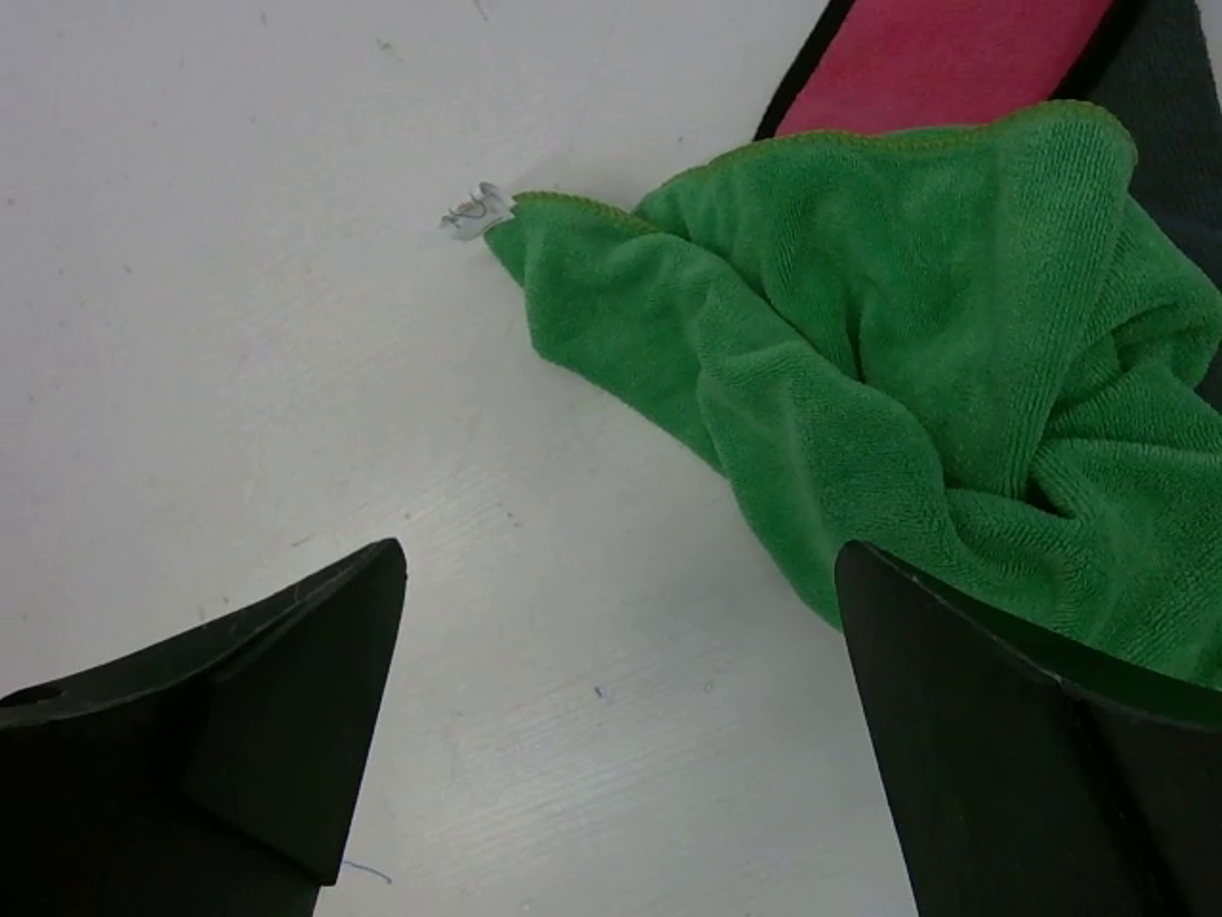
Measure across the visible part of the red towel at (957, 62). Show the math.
Physical size: about 9.8 cm
Endpoints: (790, 69), (1109, 57)
Apparent size = sqrt((1109 - 790)^2 + (69 - 57)^2) = 319 px
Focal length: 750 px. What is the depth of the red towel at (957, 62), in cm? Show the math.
Depth = focal length * physical size / apparent size = 750 * 9.8 / 319 = 23.0 cm
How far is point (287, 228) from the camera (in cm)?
31.3
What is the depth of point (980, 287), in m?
0.199
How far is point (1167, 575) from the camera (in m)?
0.186
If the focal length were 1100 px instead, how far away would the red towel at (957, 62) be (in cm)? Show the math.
Depth = focal length * physical size / apparent size = 1100 * 9.8 / 319 = 33.8 cm
